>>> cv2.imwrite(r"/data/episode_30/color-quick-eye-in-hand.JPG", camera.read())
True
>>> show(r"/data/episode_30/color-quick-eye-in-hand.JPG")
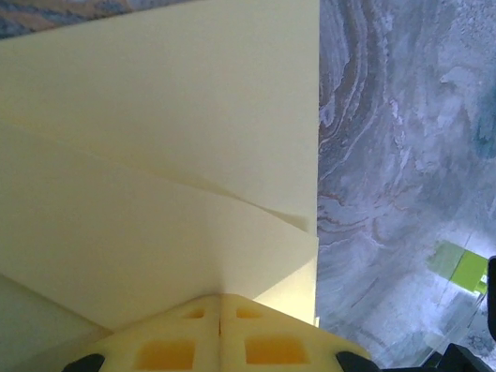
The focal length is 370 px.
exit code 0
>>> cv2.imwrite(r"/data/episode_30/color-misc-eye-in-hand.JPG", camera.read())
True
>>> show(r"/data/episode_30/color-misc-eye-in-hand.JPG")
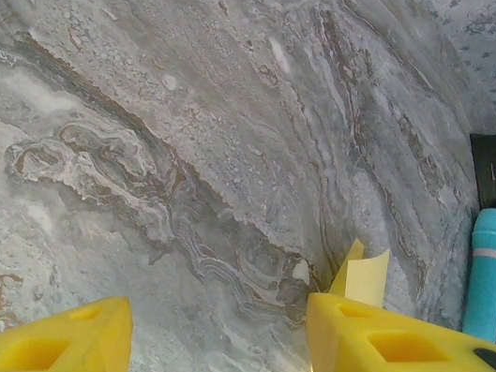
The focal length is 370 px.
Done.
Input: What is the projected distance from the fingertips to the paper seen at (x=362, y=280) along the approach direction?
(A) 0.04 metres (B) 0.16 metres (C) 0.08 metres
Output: B
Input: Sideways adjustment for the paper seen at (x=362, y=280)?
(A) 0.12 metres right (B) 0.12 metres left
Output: A
